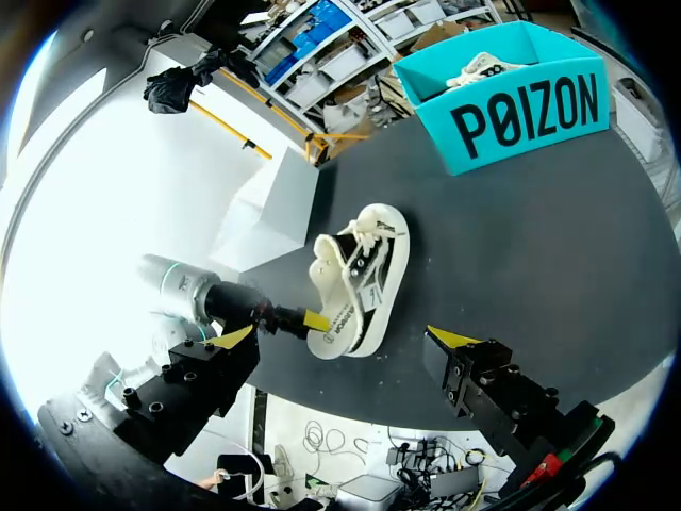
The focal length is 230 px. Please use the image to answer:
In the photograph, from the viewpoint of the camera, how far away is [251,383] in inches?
19.29

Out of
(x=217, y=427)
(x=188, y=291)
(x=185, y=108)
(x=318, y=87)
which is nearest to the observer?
(x=188, y=291)

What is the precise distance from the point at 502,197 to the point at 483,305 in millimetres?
169

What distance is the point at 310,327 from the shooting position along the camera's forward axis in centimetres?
30.7

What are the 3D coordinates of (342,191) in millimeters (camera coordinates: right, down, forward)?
(5, -159, 571)

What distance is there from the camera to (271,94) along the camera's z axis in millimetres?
1817

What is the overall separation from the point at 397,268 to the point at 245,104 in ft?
7.471

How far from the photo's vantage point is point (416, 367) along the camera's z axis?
26.6 centimetres

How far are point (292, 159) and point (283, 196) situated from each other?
139 millimetres

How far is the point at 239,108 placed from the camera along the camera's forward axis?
1.701m

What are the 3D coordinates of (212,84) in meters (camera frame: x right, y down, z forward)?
(-1.227, -1.603, 1.438)

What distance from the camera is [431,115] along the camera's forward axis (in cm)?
25.9

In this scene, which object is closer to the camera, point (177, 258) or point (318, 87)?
point (177, 258)

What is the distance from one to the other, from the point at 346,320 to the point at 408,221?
0.204 m

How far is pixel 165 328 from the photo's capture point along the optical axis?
0.927 feet

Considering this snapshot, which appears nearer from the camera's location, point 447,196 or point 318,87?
point 447,196

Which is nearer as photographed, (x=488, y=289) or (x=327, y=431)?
(x=488, y=289)

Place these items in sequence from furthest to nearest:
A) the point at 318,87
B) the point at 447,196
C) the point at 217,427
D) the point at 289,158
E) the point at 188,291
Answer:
1. the point at 318,87
2. the point at 217,427
3. the point at 289,158
4. the point at 447,196
5. the point at 188,291

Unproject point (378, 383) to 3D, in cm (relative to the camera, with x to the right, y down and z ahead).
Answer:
(5.7, 19.6, 29.1)

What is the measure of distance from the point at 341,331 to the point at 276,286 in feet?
1.096

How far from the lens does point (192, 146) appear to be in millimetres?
1439

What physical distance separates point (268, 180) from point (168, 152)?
53.94 inches

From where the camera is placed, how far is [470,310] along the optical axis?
252mm
